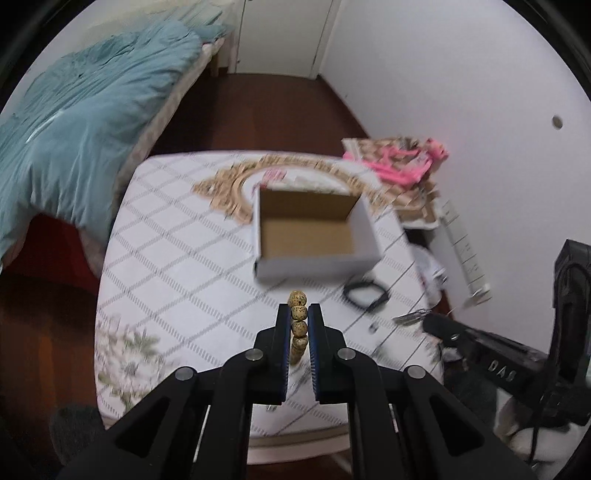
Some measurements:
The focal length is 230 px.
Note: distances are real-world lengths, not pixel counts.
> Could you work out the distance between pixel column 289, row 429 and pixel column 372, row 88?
1652 mm.
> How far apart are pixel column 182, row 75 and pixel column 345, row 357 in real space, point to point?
1039 mm.
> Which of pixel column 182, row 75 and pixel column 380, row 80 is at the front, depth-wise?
Pixel column 182, row 75.
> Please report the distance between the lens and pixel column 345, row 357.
71 mm.
